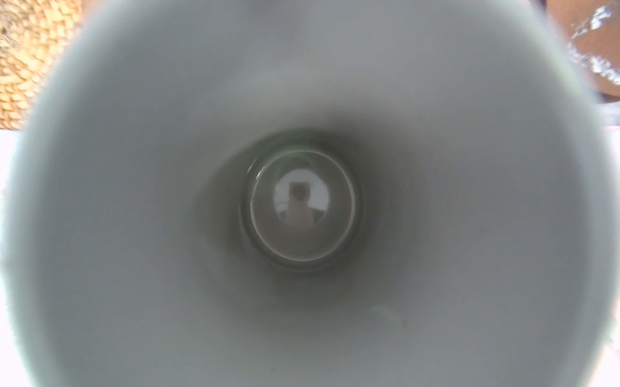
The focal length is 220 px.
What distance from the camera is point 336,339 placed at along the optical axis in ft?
0.25

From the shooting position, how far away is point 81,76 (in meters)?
0.04

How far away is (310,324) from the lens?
0.278 feet

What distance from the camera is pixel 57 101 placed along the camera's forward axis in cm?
3.6

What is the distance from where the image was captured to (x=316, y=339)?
78 millimetres

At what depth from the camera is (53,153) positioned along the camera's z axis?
37mm

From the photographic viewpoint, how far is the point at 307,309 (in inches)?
3.70

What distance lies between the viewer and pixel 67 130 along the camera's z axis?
38mm

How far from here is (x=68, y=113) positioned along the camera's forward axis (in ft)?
0.12
